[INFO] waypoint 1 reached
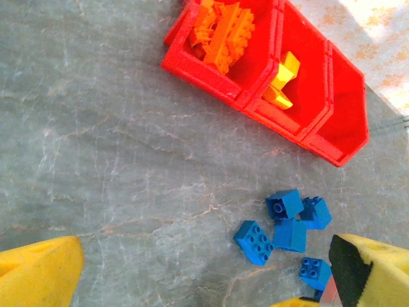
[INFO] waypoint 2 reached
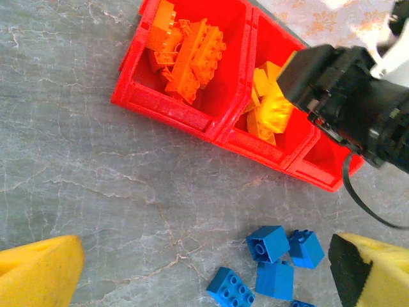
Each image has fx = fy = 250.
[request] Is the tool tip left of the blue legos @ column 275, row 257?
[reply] yes
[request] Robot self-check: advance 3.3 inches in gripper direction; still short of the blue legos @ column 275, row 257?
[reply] yes
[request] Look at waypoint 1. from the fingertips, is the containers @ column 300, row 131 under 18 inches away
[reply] yes
